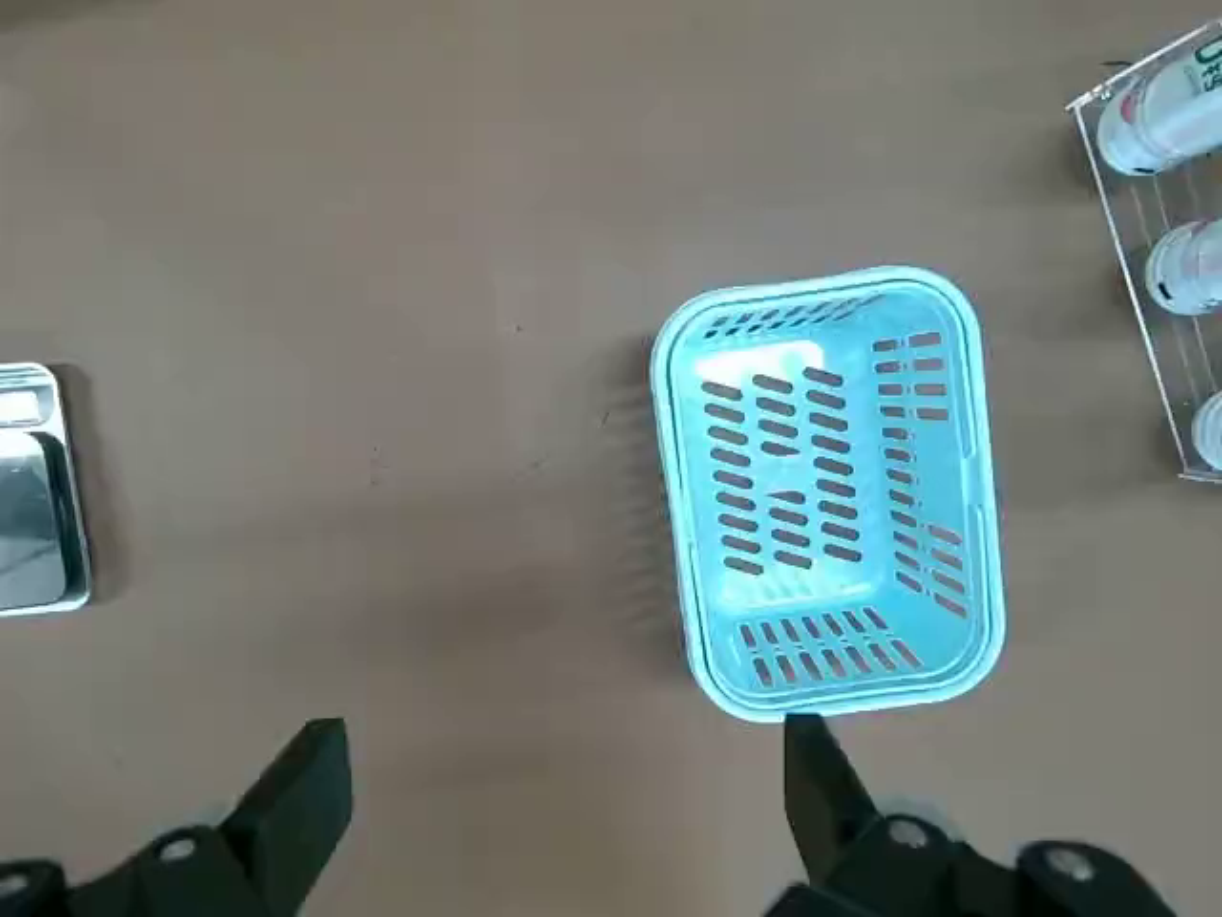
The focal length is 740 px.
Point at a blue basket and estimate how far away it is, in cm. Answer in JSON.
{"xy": [821, 402], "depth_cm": 58.7}
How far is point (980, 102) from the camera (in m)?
0.57
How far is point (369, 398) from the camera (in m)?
0.60
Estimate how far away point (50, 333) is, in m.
0.60
